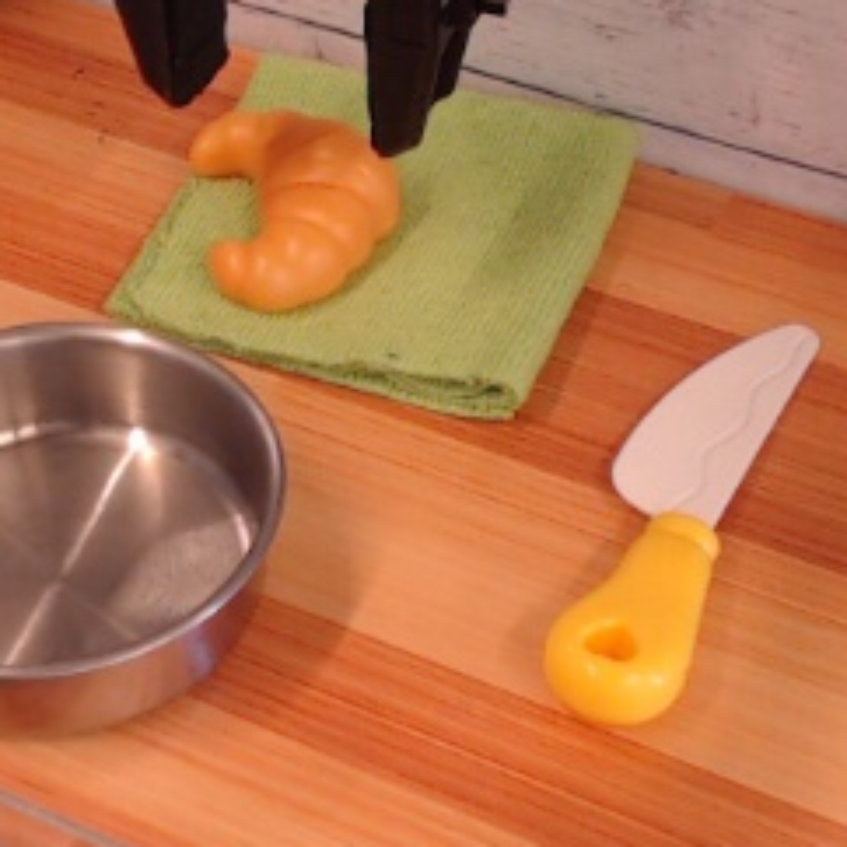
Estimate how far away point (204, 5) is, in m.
0.487
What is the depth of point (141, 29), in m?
0.477
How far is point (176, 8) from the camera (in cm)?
47.6
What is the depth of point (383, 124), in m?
0.462
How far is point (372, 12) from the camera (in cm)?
44.1
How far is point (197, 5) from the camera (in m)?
0.484
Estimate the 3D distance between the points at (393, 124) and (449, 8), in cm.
3.0
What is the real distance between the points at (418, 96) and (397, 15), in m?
0.020
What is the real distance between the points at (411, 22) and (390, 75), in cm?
1.6
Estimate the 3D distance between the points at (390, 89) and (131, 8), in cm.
6.4
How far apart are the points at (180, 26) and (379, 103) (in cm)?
5.4
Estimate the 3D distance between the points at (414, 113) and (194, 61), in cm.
6.3
